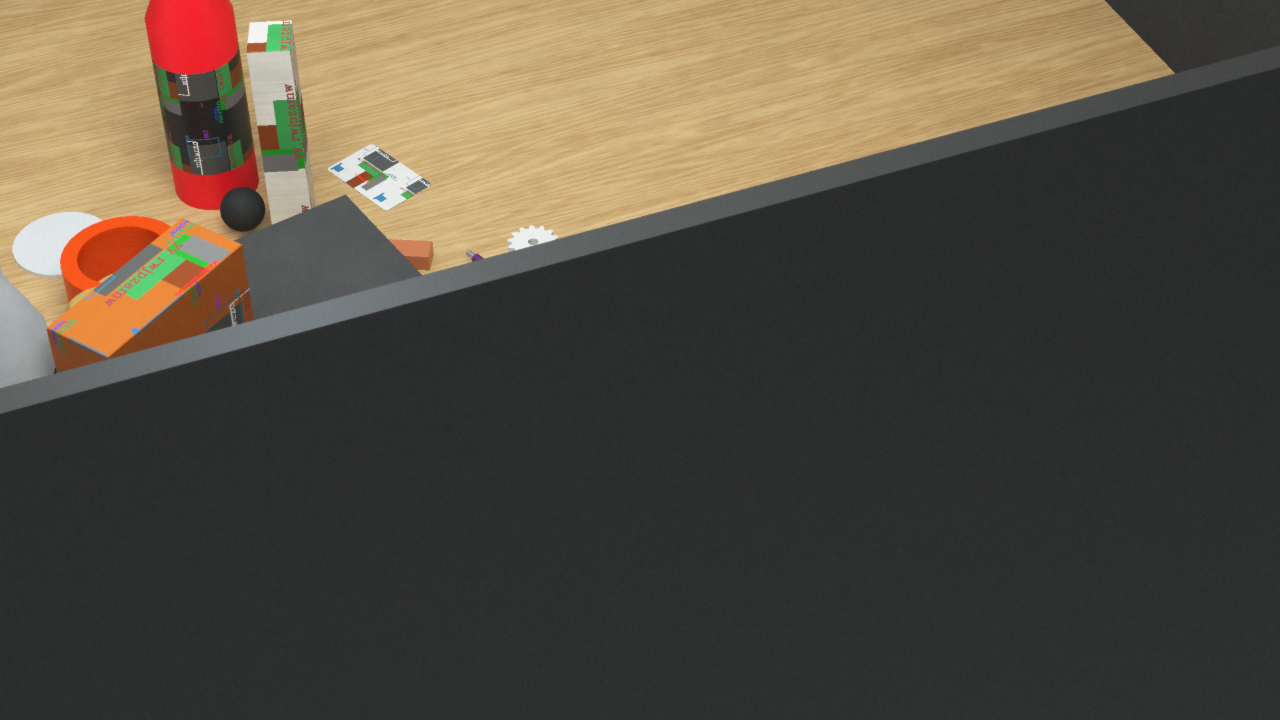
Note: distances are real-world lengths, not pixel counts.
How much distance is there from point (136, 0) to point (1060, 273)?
1.21m

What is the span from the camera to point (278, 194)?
7.102 ft

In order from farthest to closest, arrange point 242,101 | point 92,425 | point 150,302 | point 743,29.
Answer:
point 743,29, point 242,101, point 150,302, point 92,425

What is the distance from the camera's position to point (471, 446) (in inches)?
58.38

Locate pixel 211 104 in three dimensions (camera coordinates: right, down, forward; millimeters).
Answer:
(-372, -222, 2147)

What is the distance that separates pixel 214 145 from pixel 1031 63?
0.78 metres

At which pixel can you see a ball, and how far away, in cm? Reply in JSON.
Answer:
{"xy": [242, 209], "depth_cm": 217.2}

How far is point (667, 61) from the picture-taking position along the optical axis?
2382mm

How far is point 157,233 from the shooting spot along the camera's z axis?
6.971 feet

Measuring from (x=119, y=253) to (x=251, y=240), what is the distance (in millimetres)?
163

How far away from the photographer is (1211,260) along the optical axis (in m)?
1.64

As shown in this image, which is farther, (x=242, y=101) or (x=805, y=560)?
(x=242, y=101)

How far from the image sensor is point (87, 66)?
238.8 centimetres

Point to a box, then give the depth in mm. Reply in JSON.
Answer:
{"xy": [280, 118], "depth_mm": 2109}

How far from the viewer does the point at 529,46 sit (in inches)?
94.61

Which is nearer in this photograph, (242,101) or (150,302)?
(150,302)

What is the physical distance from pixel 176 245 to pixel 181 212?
0.37 meters

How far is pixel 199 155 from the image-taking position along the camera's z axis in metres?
2.18

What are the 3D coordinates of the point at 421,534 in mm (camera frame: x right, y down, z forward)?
(-134, 107, 1515)
